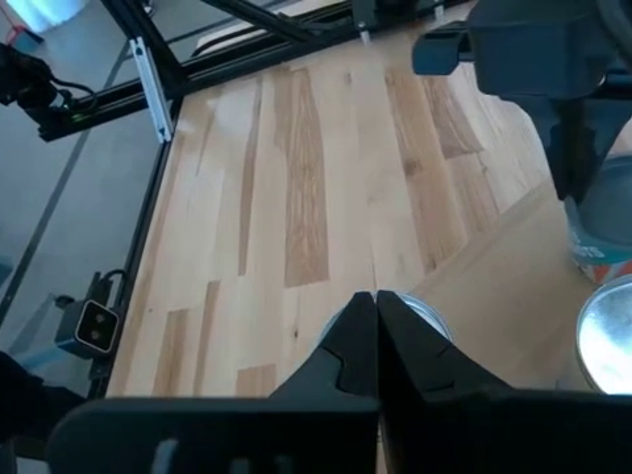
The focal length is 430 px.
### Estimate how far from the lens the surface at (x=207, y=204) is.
Around 53.2 centimetres.

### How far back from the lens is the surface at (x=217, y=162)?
The camera is 57.7 centimetres from the surface at (x=217, y=162).

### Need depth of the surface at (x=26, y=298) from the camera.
The camera is 194.9 centimetres from the surface at (x=26, y=298).

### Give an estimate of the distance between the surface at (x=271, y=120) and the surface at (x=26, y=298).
Looks like 189.6 centimetres.

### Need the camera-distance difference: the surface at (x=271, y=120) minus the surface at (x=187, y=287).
It's 13.2 centimetres deeper.

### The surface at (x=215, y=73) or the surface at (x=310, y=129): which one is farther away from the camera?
The surface at (x=215, y=73) is deeper.

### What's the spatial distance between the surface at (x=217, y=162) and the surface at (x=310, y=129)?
~13.2 centimetres

